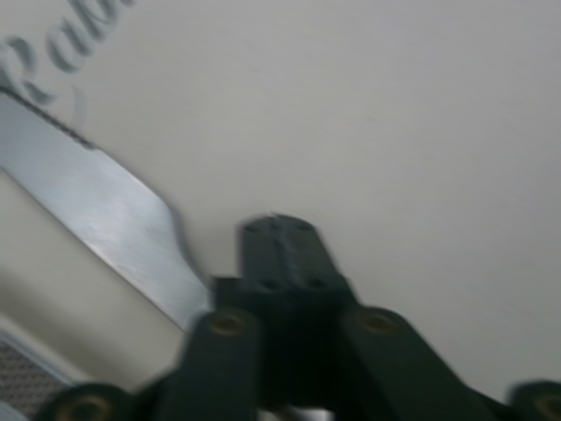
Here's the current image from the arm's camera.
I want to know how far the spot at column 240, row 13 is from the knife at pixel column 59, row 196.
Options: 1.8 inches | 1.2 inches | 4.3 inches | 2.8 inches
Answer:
2.8 inches
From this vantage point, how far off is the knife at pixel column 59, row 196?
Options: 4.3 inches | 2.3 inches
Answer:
4.3 inches
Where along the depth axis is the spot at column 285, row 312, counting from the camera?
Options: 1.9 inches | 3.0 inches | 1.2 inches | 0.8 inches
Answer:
3.0 inches
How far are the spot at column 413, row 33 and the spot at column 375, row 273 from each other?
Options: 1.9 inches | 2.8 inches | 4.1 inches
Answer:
2.8 inches
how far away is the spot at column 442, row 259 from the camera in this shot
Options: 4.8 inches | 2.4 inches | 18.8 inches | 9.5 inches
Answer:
4.8 inches
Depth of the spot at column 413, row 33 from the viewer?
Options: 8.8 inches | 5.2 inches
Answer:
5.2 inches
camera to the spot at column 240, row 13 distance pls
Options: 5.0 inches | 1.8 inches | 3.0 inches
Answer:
5.0 inches
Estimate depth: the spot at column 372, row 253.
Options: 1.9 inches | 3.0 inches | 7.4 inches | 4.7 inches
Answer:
4.7 inches
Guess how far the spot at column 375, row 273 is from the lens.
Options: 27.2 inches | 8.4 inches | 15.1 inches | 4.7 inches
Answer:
4.7 inches
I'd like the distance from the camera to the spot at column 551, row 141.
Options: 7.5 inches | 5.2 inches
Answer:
5.2 inches
